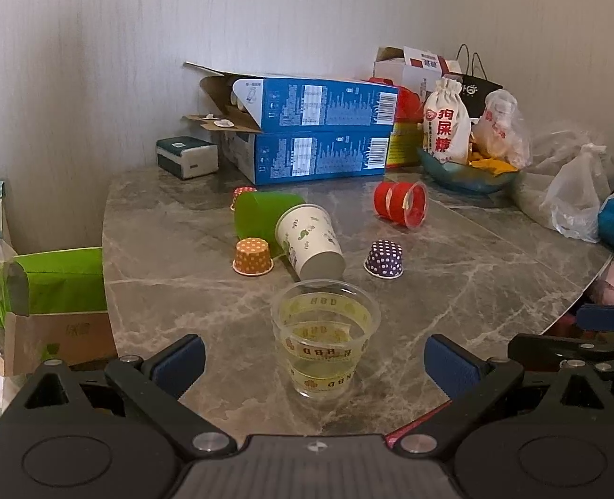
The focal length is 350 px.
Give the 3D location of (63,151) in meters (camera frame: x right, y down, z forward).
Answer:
(-0.561, -0.229, 0.645)

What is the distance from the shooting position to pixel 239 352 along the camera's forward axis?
30.5 centimetres

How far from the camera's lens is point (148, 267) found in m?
0.411

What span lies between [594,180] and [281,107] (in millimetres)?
711

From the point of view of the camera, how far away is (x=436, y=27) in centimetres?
96.8

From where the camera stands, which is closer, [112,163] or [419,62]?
[112,163]

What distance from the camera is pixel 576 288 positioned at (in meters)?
0.421

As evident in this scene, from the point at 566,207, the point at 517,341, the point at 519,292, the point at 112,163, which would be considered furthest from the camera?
the point at 112,163

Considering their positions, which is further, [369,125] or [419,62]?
[419,62]

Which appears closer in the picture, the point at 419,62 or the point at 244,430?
the point at 244,430

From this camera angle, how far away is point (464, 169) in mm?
655

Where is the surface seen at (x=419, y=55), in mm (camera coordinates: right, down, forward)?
(322, -564, 872)

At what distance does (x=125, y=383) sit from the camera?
0.250ft

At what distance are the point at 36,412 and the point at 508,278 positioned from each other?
1.683ft

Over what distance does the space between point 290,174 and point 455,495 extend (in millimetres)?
675

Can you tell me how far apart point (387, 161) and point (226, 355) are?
0.656 metres

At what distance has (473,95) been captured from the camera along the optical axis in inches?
38.07

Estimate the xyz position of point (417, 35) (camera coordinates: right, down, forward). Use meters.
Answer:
(0.357, -0.705, 0.956)

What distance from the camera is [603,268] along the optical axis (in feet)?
1.567

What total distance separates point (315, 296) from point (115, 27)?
75.0cm

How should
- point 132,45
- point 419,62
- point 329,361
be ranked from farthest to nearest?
point 419,62
point 132,45
point 329,361

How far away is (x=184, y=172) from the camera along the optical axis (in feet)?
2.237

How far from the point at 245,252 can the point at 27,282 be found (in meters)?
0.315
